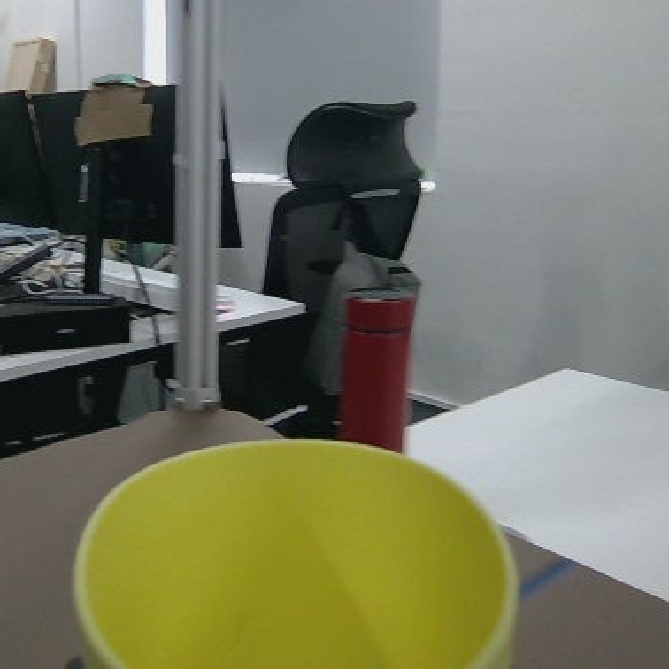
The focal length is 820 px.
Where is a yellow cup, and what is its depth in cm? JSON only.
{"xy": [303, 553], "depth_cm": 16.7}
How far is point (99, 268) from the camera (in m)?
1.644
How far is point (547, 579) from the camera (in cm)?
50.4
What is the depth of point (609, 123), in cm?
248.5
